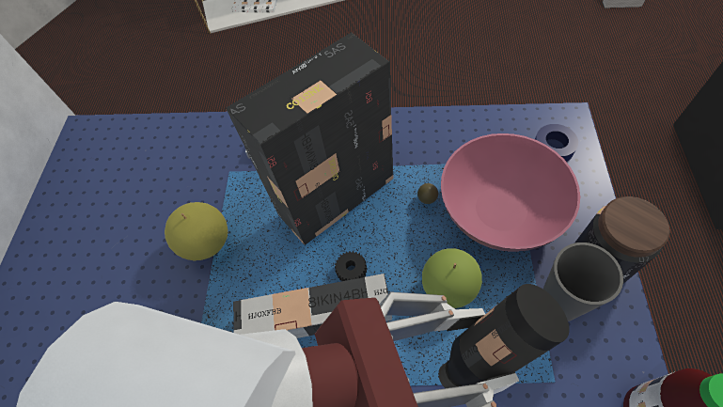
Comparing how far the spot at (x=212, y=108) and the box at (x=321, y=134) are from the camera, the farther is the spot at (x=212, y=108).
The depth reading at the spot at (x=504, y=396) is 48.4 cm.
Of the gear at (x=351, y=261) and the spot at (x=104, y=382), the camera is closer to the spot at (x=104, y=382).
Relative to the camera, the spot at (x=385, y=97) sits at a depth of 49.5 cm.
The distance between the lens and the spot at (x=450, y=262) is 50.0 cm.
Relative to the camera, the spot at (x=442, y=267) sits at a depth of 49.9 cm.
